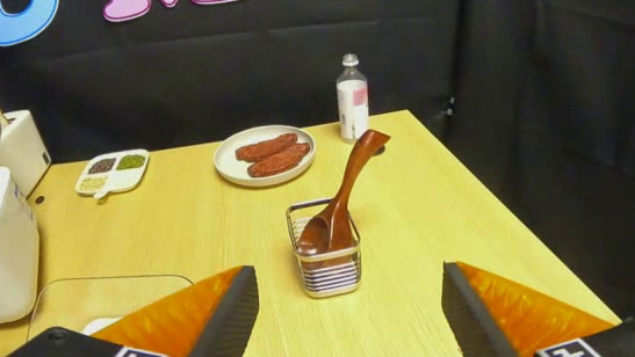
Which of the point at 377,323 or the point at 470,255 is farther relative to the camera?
the point at 470,255

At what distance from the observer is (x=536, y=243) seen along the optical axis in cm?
44.8

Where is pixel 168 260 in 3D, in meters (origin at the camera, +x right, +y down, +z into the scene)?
(-0.215, 0.143, 0.503)

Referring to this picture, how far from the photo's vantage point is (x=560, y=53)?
2.272 feet

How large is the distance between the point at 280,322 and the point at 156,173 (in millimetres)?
465

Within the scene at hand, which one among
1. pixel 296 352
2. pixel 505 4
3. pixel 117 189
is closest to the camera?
pixel 296 352

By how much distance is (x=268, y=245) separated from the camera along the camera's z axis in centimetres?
52.7

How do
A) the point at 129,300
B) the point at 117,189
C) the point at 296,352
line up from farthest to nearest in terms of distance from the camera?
the point at 117,189 > the point at 129,300 > the point at 296,352

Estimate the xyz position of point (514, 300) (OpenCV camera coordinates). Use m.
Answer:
(0.064, 0.051, 0.108)

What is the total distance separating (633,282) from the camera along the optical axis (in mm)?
658

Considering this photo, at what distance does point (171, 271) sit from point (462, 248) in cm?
39.8

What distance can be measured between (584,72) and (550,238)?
20.42 inches

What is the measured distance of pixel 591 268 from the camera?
2.545 ft

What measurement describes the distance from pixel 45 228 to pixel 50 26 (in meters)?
0.52

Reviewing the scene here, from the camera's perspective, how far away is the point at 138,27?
0.71 meters

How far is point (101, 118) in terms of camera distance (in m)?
0.81

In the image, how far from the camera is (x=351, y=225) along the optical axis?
424 mm

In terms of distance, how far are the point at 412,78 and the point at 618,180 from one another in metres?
0.65

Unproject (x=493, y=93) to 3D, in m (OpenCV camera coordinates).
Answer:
(0.485, -0.251, 0.917)

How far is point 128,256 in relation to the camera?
0.51m

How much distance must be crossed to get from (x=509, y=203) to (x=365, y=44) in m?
0.66

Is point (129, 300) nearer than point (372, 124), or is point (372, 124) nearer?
point (129, 300)

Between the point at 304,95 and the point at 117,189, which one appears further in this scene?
the point at 304,95
